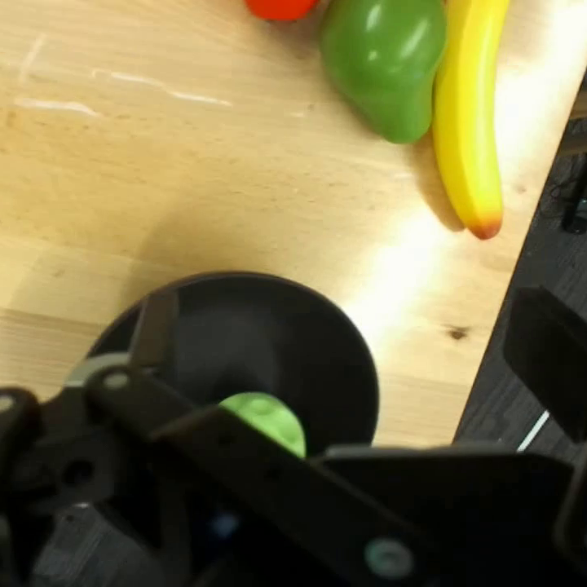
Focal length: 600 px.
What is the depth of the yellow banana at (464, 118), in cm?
34.0
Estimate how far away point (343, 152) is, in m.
0.368
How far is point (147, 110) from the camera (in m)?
0.337
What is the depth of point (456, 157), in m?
0.359
